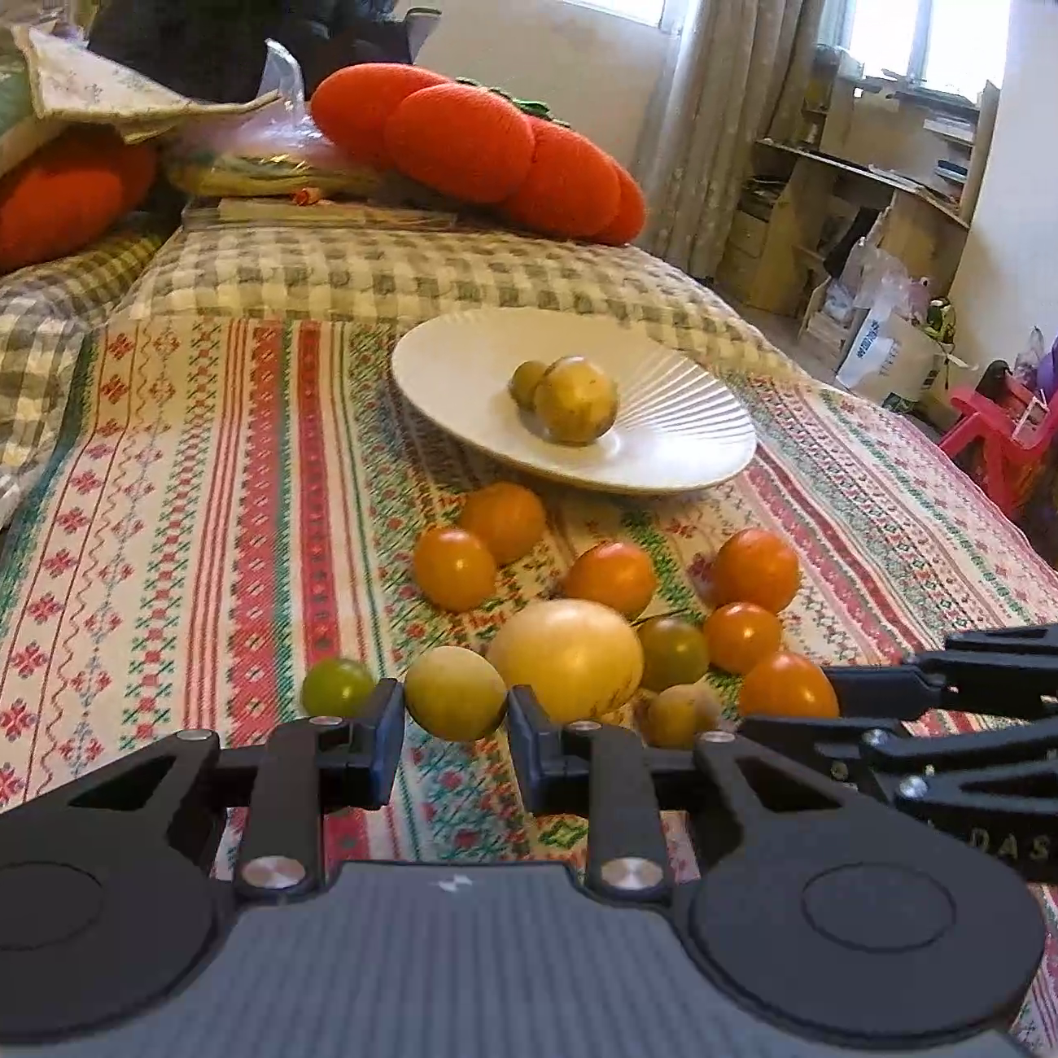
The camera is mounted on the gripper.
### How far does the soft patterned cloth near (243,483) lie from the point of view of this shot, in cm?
About 30.2 cm.

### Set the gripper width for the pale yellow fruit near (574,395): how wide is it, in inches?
I'd put it at 1.9 in.

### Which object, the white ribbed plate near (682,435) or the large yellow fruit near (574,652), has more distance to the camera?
The white ribbed plate lies farther out.

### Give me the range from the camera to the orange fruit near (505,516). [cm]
26.3 cm or so.

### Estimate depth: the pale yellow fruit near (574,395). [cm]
Depth: 32.5 cm.

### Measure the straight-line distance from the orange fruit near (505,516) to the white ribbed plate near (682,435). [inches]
About 6.0 in apart.

